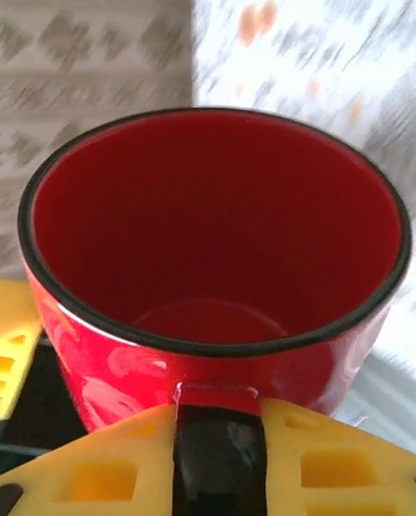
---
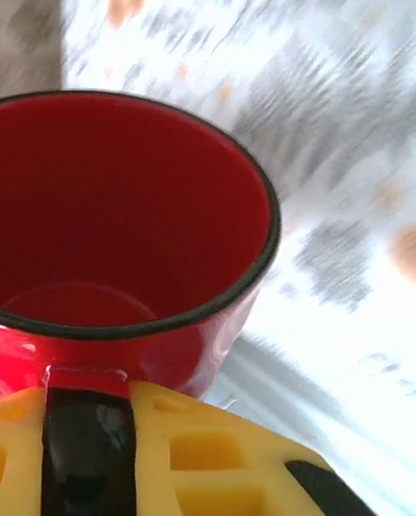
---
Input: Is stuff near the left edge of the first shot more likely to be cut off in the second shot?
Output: yes
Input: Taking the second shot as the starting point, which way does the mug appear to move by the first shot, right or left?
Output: right
